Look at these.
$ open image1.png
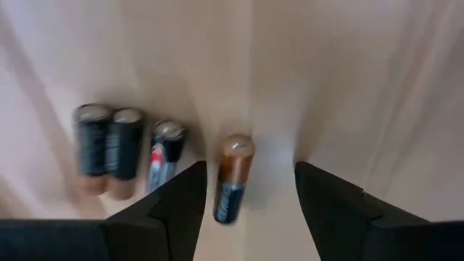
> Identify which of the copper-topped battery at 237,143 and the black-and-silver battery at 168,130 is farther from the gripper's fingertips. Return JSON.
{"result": "black-and-silver battery"}
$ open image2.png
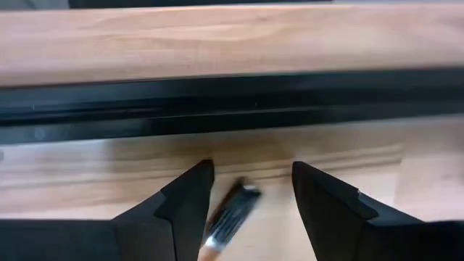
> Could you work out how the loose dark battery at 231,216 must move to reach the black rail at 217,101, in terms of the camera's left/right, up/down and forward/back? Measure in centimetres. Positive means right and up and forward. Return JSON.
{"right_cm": -0.5, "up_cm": 4.9, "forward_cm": -2.7}
